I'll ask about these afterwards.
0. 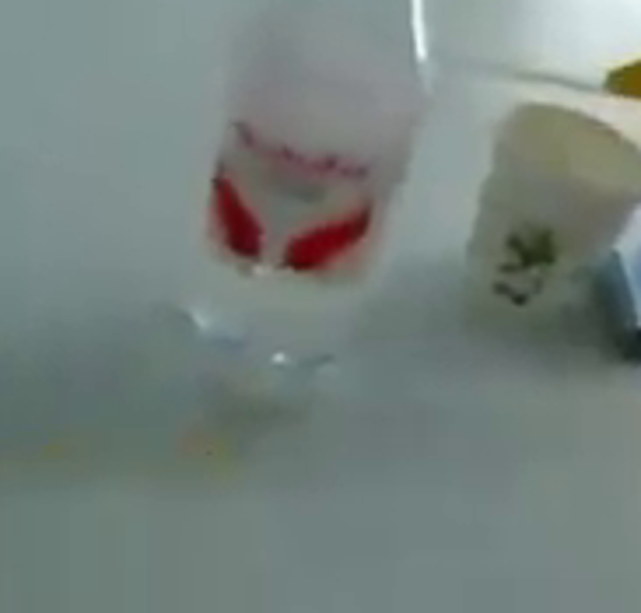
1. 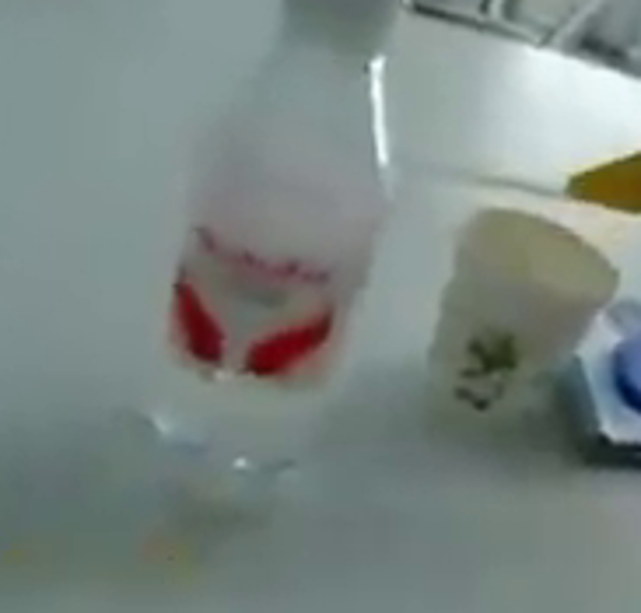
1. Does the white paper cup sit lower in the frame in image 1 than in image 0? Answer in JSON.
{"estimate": "yes"}
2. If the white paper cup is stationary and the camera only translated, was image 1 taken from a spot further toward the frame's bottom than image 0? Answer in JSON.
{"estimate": "no"}
